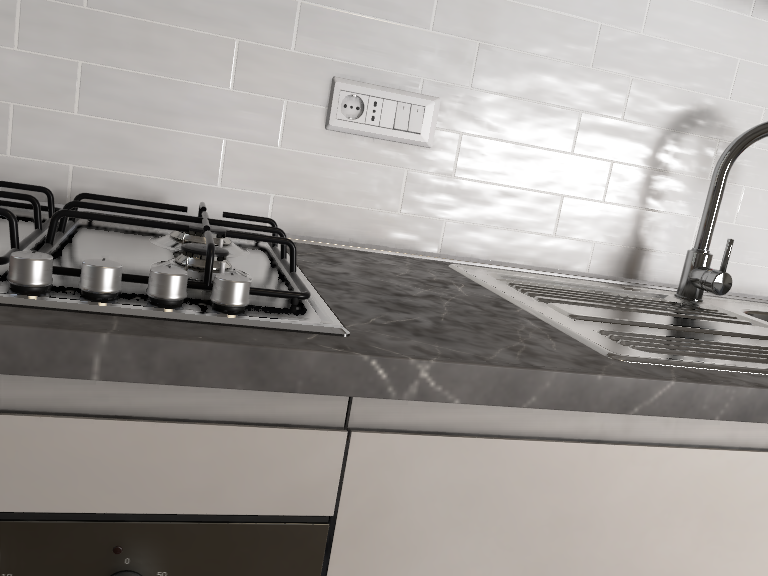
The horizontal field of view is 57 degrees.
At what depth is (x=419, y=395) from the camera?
62.9 cm

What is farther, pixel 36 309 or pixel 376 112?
pixel 376 112

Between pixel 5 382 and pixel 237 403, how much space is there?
0.591 feet

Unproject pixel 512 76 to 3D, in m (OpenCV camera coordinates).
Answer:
(0.218, -0.360, 1.213)

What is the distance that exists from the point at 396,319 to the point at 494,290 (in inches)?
12.02

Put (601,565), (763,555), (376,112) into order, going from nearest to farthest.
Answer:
(601,565) < (763,555) < (376,112)

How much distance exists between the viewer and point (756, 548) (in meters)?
0.799

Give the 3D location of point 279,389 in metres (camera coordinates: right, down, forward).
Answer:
(-0.087, 0.084, 0.593)

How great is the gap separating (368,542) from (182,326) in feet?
0.866

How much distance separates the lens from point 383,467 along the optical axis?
2.125ft

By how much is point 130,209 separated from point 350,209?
427 millimetres

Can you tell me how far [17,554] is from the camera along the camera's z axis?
574 millimetres

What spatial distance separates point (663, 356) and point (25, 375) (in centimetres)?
63.0

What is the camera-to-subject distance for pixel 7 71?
101.1 centimetres

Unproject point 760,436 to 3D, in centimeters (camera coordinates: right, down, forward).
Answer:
(41.2, 16.3, 78.1)

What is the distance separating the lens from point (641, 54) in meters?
1.268

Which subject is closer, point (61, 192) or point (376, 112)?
point (61, 192)

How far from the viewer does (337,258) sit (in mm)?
1076

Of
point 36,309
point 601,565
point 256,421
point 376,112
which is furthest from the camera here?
point 376,112

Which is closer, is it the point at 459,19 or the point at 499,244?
the point at 459,19

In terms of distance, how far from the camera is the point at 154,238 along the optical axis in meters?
0.952

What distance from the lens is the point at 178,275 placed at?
2.093ft

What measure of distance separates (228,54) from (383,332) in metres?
0.607
